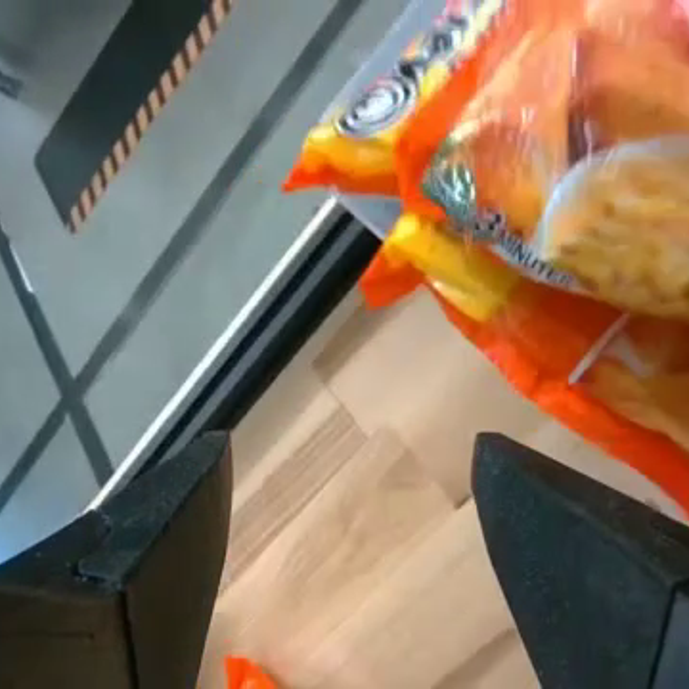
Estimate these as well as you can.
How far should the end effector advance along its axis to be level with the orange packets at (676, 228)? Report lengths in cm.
0.6
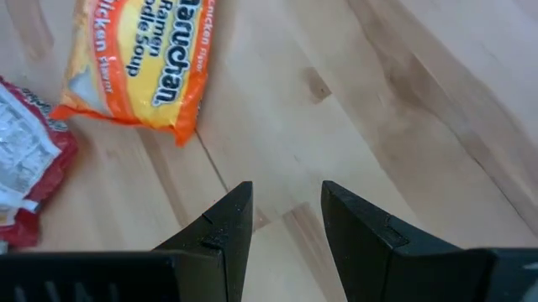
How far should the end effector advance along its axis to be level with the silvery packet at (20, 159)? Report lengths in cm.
10.0
